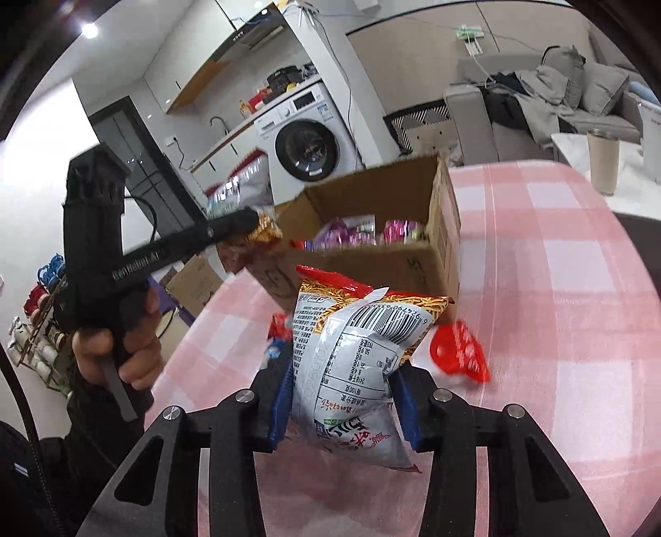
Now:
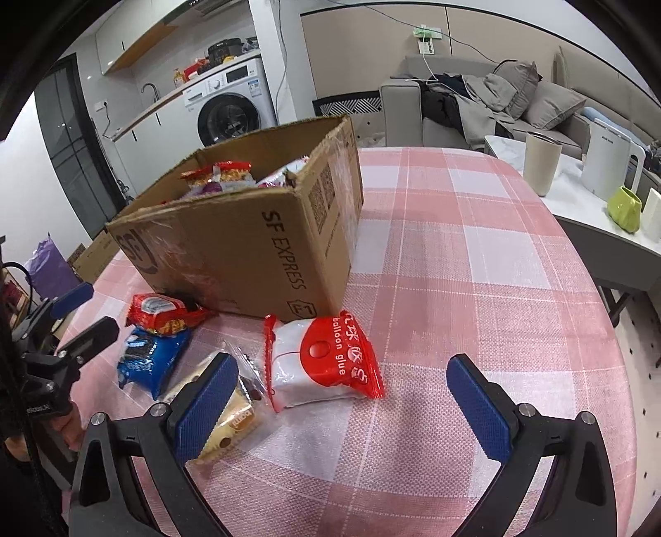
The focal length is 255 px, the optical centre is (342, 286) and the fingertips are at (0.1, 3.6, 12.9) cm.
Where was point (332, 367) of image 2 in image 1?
[455, 362]
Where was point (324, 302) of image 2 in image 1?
[445, 315]
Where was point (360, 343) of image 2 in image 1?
[472, 343]
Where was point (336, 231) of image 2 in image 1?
[451, 261]
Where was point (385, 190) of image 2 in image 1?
[476, 211]
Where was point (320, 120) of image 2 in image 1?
[416, 160]
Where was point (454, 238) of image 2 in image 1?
[537, 252]
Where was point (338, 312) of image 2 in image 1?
[454, 321]
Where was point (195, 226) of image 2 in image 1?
[343, 267]
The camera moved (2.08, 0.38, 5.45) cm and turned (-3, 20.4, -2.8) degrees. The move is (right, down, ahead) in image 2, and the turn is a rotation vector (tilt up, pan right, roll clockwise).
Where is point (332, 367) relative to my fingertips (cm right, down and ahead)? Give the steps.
Match in image 1: (455, 362)
Lens distortion: too large to triangulate
Depth by eye ~ 13.2 cm
Right of the camera ~ -0.5 cm
Down from the camera ~ 4.4 cm
From the fingertips = (right, down, depth) - fingertips = (-0.5, 4.4, 13.2) - (0.1, 3.6, 12.9) = (-0.6, 0.8, 0.3) cm
Would the fingertips close on that exact spot? yes
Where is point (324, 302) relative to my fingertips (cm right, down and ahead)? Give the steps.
Match in image 1: (445, 315)
Lens distortion: too large to triangulate
Depth by eye ~ 15.2 cm
Right of the camera = (x - centre x) * depth / focal length = (324 - 342) * 15.2 / 255 = -1.1 cm
Down from the camera = (y - centre y) * depth / focal length = (302 - 286) * 15.2 / 255 = 1.0 cm
From the fingertips = (right, down, depth) - fingertips = (-1.1, 1.0, 15.2) - (0.1, 3.6, 12.9) = (-1.2, -2.6, 2.3) cm
Would the fingertips close on that exact spot? no
